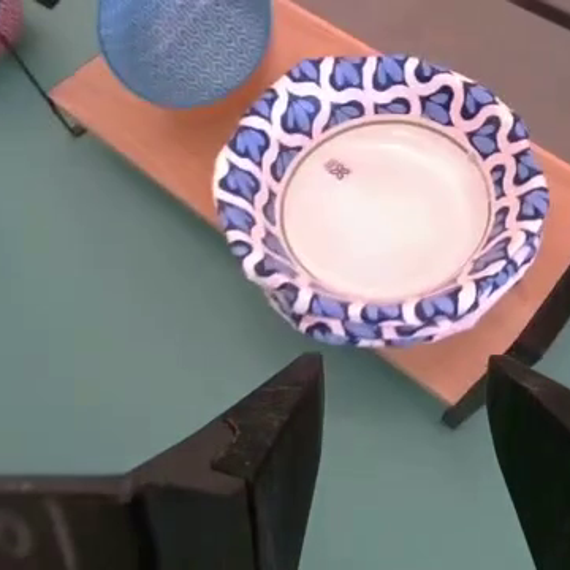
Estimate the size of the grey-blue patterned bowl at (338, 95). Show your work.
Real span ≈ 18.6 cm
Edge pixels: (270, 87), (490, 306)
Span in the image = √((490 - 270)² + (306 - 87)²) = 310 px
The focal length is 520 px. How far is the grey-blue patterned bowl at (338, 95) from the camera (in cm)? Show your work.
Depth = focal length × real span / span in the image = 520 × 18.6 / 310 = 31.2 cm
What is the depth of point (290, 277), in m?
0.269
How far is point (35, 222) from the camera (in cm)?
41.7
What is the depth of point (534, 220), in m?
0.280
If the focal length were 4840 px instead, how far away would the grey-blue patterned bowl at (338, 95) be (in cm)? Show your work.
Depth = focal length × real span / span in the image = 4840 × 18.6 / 310 = 290.4 cm
